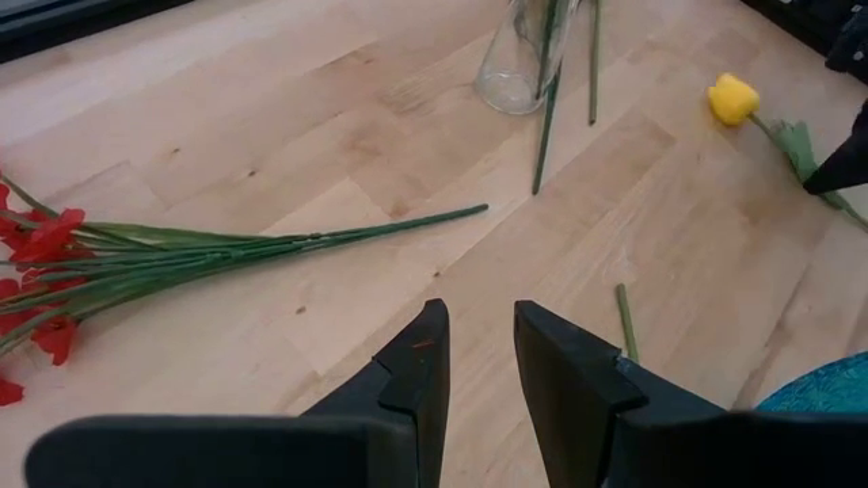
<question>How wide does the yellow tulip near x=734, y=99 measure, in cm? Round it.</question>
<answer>About 4 cm.</answer>
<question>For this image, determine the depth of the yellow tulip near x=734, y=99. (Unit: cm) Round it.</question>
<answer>It's 40 cm away.</answer>
